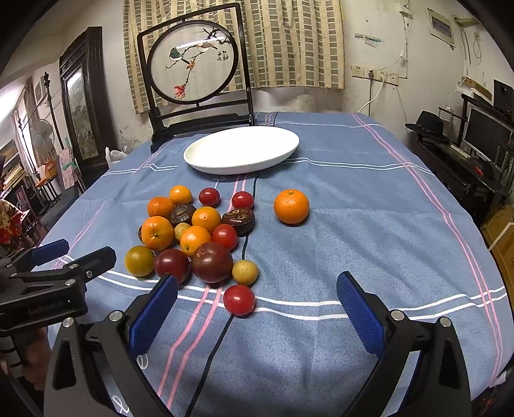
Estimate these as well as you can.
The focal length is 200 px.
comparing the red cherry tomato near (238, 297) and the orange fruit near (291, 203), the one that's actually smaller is the red cherry tomato.
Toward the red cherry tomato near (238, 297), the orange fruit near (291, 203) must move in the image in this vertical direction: down.
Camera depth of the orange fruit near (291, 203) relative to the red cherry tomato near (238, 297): farther.
